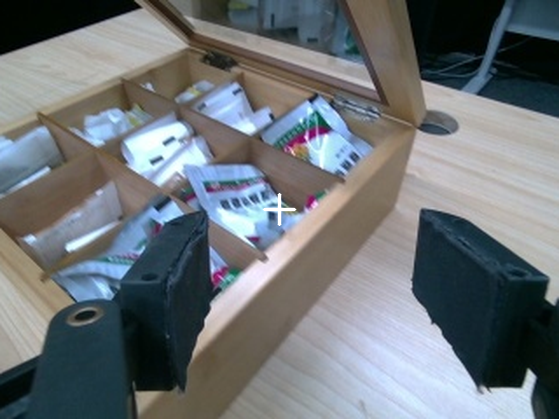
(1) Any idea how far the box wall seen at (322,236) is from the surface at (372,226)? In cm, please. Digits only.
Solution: 9.0
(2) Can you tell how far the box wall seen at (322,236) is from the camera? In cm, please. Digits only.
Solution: 20.0
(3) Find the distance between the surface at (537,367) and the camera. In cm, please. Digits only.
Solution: 6.7
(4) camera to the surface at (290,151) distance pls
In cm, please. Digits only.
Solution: 26.0
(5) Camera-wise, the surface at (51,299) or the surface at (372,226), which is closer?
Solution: surface at (51,299)
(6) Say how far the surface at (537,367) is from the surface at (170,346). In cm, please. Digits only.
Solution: 6.5
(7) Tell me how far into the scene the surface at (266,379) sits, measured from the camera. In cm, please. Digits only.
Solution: 21.1
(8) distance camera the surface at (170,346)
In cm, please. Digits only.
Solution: 6.8
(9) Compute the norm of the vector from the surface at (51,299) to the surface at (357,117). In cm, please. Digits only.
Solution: 21.4
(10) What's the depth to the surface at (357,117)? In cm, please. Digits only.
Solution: 27.0
